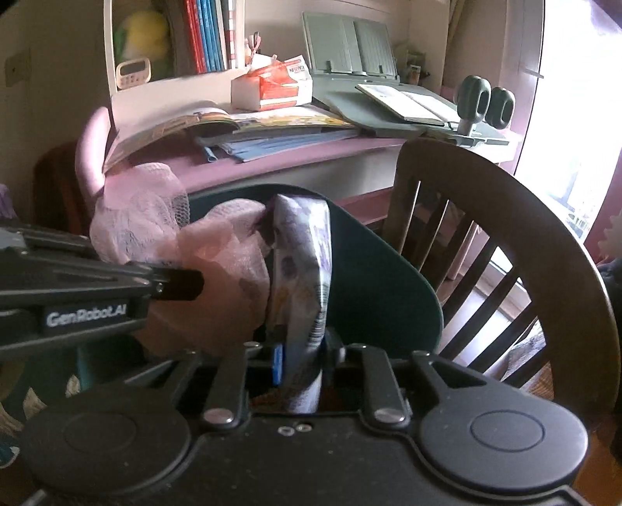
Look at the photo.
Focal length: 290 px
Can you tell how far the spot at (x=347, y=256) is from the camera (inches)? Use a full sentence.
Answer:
In camera coordinates, the spot at (x=347, y=256) has a depth of 10.0 inches.
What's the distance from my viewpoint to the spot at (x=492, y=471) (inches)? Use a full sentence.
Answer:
The distance from the camera to the spot at (x=492, y=471) comes out to 1.4 inches.
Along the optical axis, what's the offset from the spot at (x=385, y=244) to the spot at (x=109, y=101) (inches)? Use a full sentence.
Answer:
Along the optical axis, the spot at (x=109, y=101) lies beyond the spot at (x=385, y=244) by 8.1 inches.
